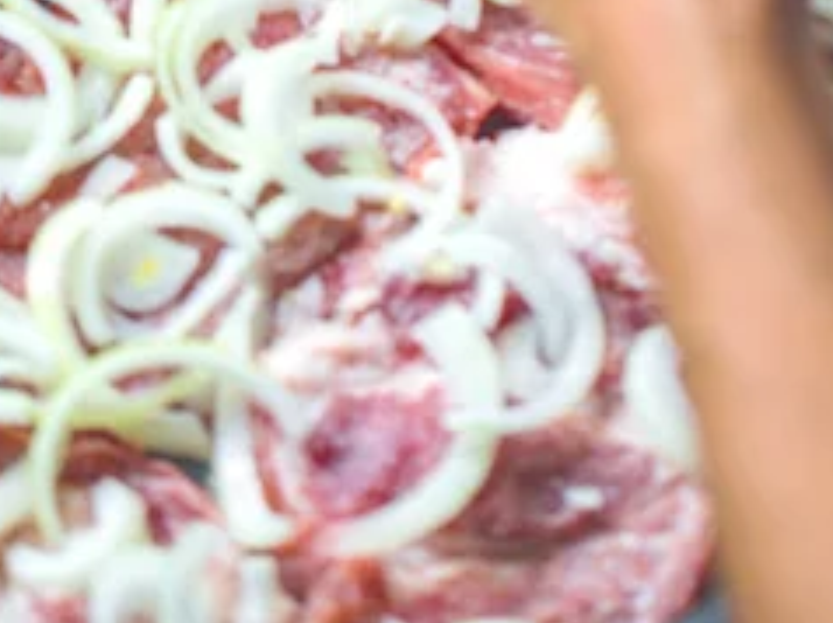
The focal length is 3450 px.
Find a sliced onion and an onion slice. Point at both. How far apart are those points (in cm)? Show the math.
Sliced onion: at (134, 369), depth ≈ 82.7 cm
Onion slice: at (460, 449), depth ≈ 81.6 cm
Offset across the image ≈ 8.0 cm
Depth offset = 82.7 - 81.6 = 1.1 cm
Straight-line distance = sqrt(offset across the image^2 + depth offset^2) = sqrt(8.0^2 + 1.1^2) = 8.1 cm
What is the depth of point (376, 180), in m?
0.865
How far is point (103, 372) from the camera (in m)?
0.823
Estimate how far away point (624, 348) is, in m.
0.845
